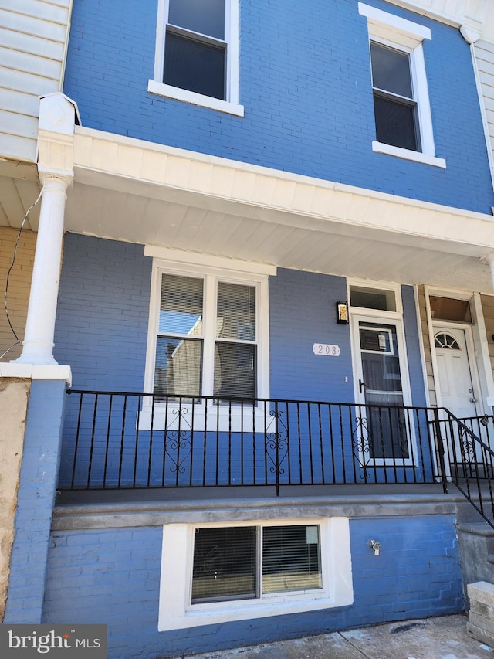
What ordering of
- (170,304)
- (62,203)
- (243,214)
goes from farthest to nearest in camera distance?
(170,304) > (243,214) > (62,203)

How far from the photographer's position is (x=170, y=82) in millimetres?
4371

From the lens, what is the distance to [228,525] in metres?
3.37

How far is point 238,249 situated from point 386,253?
1596 mm

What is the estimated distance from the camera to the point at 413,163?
4.88 meters

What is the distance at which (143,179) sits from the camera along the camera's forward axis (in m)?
3.53

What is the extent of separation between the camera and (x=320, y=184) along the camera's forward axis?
13.2 feet

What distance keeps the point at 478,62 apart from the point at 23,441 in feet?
21.1

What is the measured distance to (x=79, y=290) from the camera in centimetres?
437

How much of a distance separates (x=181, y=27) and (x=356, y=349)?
3896mm

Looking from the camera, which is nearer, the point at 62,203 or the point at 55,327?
the point at 62,203

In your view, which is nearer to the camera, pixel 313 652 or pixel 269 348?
pixel 313 652

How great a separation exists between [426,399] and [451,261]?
167 cm

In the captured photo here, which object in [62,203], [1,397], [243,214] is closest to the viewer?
[1,397]

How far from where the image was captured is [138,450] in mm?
4242

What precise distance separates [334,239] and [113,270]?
7.29 feet

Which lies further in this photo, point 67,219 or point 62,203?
point 67,219

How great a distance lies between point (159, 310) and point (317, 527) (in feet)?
8.26

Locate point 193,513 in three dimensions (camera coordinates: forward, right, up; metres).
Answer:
(3.22, -0.37, -1.28)

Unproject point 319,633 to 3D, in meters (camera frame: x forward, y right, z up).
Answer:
(3.32, 0.53, -2.18)

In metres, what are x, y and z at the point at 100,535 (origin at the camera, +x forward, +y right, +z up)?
(3.00, -0.95, -1.34)

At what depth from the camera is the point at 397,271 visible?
17.9ft

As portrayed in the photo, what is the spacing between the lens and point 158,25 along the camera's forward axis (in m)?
4.40
